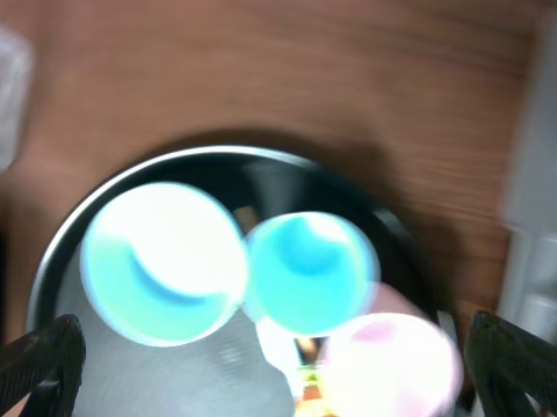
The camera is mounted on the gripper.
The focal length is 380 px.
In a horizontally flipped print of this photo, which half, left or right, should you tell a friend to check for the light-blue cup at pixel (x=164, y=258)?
right
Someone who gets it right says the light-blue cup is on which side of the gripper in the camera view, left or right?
left
